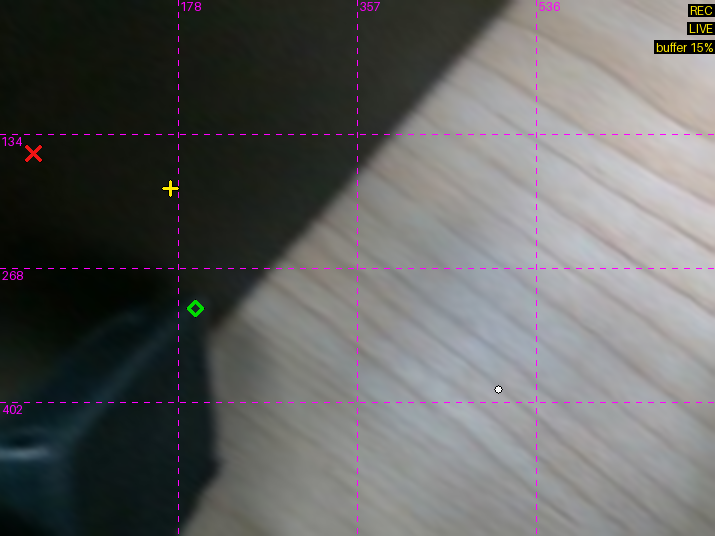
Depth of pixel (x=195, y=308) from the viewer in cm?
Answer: 8.6 cm
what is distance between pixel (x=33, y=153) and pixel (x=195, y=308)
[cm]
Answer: 2.4 cm
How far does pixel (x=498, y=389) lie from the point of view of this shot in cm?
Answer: 10.4 cm
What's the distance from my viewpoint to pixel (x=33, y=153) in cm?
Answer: 7.0 cm
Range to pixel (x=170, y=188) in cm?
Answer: 8.8 cm
